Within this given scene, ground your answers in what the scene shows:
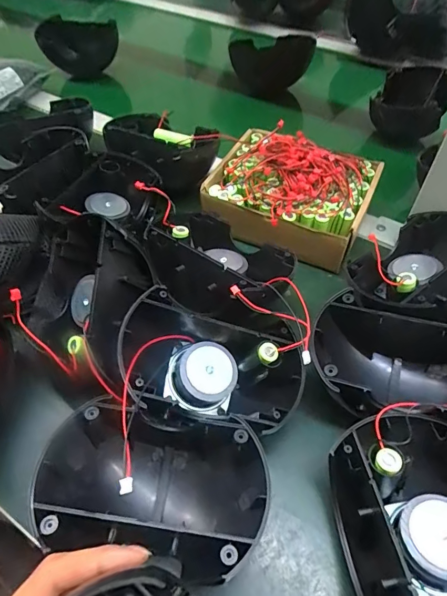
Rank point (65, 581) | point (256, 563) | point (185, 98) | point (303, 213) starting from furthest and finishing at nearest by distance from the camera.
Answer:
point (185, 98) > point (303, 213) > point (256, 563) > point (65, 581)

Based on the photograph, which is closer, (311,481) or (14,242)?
(311,481)

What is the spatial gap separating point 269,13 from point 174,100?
0.347 m

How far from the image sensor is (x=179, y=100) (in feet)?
3.477

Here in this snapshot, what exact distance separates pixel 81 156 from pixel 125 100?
376 mm

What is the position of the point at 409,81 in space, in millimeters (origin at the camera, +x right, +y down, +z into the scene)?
(265, -309, 571)

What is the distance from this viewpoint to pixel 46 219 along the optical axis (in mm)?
359

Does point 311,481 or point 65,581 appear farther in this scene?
point 311,481

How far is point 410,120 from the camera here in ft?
1.825

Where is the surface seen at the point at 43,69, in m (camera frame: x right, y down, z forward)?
(-0.303, -0.384, 0.674)

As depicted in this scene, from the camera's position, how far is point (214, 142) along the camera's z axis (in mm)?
426

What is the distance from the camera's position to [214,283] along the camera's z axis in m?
0.329

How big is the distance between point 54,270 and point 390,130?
0.487 m

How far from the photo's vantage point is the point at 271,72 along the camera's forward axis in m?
0.632

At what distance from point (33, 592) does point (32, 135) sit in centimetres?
45.6

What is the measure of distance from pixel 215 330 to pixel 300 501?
5.55 inches

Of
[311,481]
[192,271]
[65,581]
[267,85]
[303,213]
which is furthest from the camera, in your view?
[267,85]

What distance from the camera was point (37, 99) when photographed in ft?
2.149

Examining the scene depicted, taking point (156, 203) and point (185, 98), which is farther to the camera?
point (185, 98)

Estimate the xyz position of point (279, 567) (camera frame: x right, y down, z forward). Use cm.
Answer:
(3.7, 17.6, 26.2)

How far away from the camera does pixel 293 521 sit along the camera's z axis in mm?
278

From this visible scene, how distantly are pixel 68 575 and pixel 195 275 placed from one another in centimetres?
21.6

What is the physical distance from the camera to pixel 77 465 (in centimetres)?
26.6
